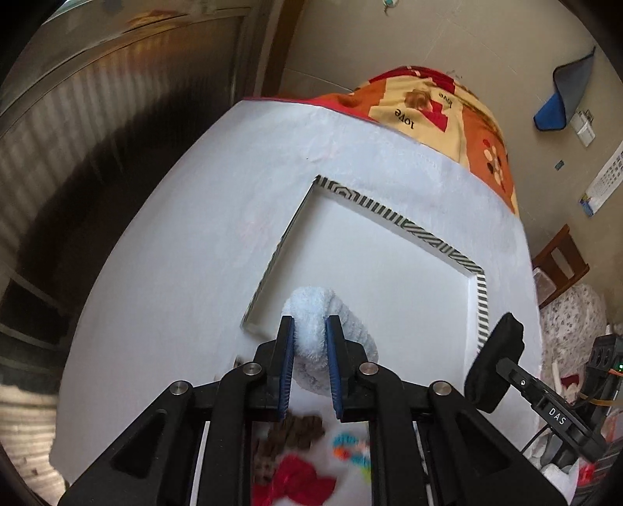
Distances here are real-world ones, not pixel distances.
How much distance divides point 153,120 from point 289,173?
277mm

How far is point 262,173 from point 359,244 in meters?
0.176

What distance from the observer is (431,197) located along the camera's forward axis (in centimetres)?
39.8

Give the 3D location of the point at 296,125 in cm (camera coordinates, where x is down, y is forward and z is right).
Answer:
(-24.2, 37.7, -2.7)

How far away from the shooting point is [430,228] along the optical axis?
1.300 feet

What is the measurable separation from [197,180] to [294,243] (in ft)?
0.551

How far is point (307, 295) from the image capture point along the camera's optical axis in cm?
13.1

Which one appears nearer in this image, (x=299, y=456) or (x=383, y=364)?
(x=299, y=456)

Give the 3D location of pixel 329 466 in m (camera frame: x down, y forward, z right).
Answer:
(0.222, 0.187, 0.019)

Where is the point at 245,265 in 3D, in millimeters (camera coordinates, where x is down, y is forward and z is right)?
(5, 268, -76)

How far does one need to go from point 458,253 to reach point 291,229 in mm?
269

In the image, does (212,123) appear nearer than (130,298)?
No

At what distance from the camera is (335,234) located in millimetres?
322

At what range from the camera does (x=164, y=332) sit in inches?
8.13

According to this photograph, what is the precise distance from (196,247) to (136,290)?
0.292 ft

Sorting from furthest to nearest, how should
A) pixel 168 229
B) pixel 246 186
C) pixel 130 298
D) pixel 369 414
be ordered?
pixel 246 186 → pixel 168 229 → pixel 130 298 → pixel 369 414

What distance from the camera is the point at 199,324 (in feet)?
0.732

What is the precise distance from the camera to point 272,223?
0.304 metres

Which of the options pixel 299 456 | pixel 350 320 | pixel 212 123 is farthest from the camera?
pixel 212 123

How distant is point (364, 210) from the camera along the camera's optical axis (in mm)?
344

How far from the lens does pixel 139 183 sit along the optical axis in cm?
34.8

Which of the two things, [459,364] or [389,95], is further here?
[389,95]

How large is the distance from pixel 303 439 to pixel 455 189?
19.39 inches
